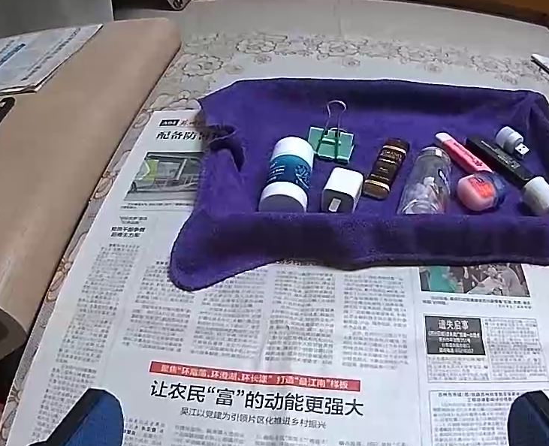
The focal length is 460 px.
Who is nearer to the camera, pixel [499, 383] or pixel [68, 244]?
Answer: Pixel [499, 383]
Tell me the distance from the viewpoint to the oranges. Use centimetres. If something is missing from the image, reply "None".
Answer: None
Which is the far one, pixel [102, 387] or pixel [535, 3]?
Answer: Pixel [535, 3]
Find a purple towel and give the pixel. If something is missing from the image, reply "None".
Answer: [399, 237]
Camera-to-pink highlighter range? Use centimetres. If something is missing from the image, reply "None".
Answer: 40.7 centimetres
